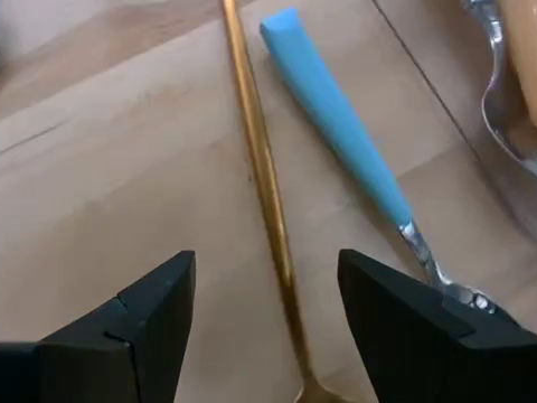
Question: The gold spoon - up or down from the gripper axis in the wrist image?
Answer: up

